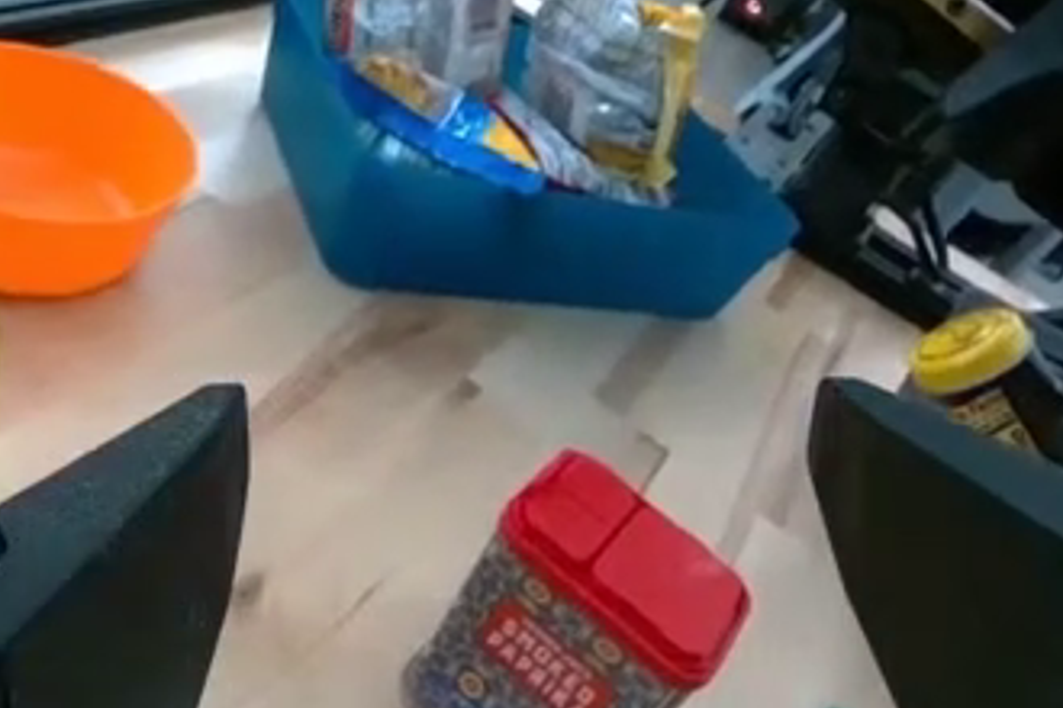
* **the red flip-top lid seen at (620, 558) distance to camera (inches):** 10.7
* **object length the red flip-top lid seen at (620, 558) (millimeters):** 64
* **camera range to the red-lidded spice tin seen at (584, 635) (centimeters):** 26.5
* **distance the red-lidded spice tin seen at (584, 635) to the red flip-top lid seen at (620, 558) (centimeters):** 2.1
